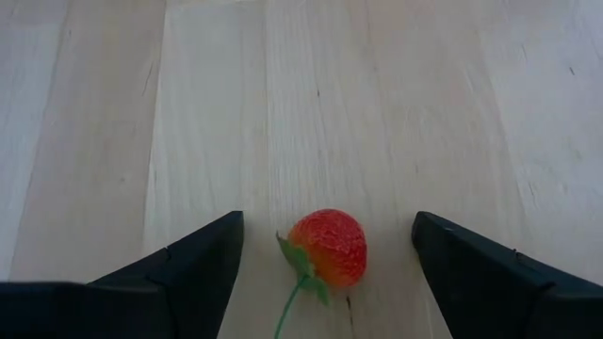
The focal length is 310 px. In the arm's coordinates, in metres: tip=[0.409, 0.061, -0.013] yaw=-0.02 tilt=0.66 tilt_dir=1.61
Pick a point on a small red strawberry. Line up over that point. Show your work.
Small red strawberry: at (327, 247)
Going straight down, the gripper lands at: (332, 225)
Offset right in the image ≈ -0.002 m
Offset up in the image ≈ -0.008 m
Image right, in the arm's axes = (cos(yaw), sin(yaw)) = (cos(-0.02), sin(-0.02)) = (1.000, -0.020)
Image up, in the arm's axes = (-sin(yaw), cos(yaw)) = (0.020, 1.000)
Move = offset right · image right + offset up · image up = -0.002 · (1.000, -0.020) + (-0.008) · (0.020, 1.000) = (-0.002, -0.008) m
Target = tip + move = (0.409, 0.061) + (-0.002, -0.008) = (0.407, 0.053) m
Distance to move = √((-0.002)² + (-0.008)²) = 0.008 m
Lined up before the move (within 0.02 m)? 0.008 < 0.02, so yes
